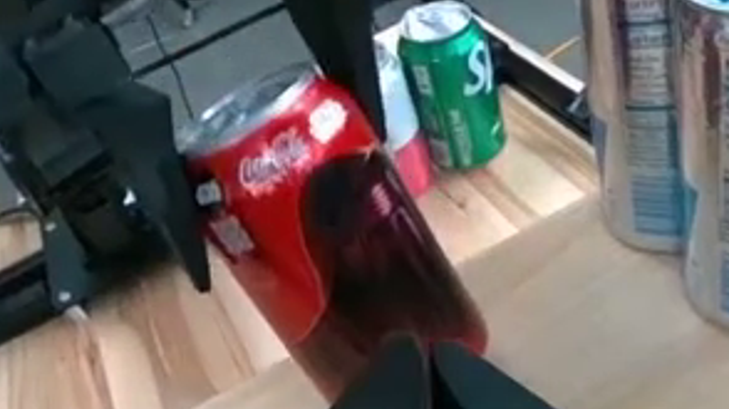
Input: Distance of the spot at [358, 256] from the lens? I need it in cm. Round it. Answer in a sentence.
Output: The spot at [358, 256] has a depth from the camera of 25 cm.
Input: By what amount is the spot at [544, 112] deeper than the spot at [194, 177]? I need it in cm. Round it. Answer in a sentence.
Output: Subtracting the depth of the spot at [194, 177] from that of the spot at [544, 112] gives 43 cm.
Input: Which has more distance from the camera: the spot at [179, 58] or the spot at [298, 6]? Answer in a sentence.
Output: Between the spot at [298, 6] and the spot at [179, 58], the one lying at greater depth is the spot at [179, 58].
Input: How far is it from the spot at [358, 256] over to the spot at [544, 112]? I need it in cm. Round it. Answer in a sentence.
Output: Between the spot at [358, 256] and the spot at [544, 112], the distance is 46 cm.
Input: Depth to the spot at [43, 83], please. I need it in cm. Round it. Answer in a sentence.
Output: The camera sees the spot at [43, 83] at a depth of 22 cm.
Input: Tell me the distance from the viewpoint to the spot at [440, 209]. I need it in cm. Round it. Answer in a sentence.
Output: The distance from the camera to the spot at [440, 209] is 62 cm.
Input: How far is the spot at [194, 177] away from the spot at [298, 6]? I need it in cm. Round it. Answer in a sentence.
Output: Measured point to point, the spot at [194, 177] and the spot at [298, 6] are 6 cm apart.
